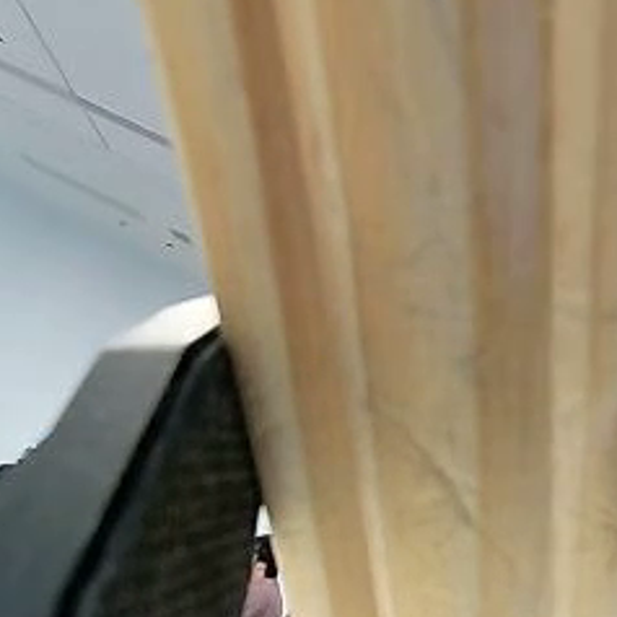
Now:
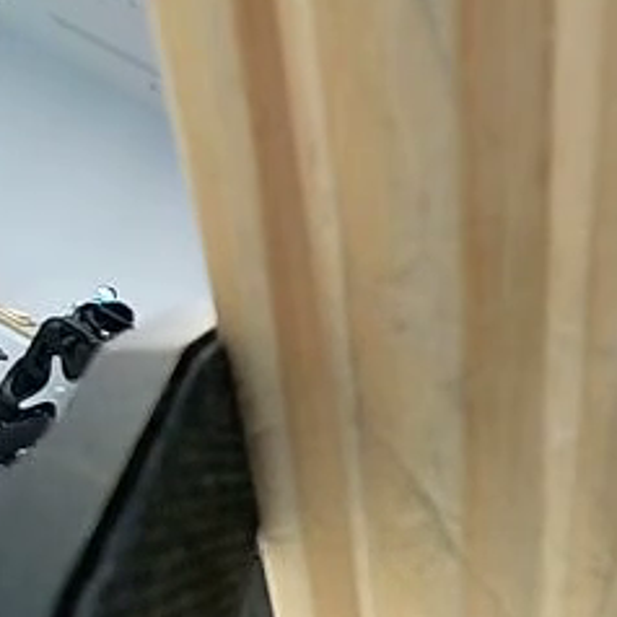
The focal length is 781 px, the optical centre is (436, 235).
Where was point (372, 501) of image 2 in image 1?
moved
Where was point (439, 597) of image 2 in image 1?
moved
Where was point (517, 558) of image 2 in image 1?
moved
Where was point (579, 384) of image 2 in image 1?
moved
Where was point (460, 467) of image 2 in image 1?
moved
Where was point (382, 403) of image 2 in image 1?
moved
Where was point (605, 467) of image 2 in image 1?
moved
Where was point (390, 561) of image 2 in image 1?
moved
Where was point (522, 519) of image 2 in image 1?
moved
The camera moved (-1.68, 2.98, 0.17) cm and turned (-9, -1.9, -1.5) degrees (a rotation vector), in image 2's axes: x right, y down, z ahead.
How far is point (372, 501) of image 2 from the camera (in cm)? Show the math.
Same point in image 1: it moved, so can't triangulate
Estimated depth ≈ 7.9 cm
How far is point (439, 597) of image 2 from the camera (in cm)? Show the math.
Same point in image 1: it moved, so can't triangulate
Estimated depth ≈ 8.4 cm
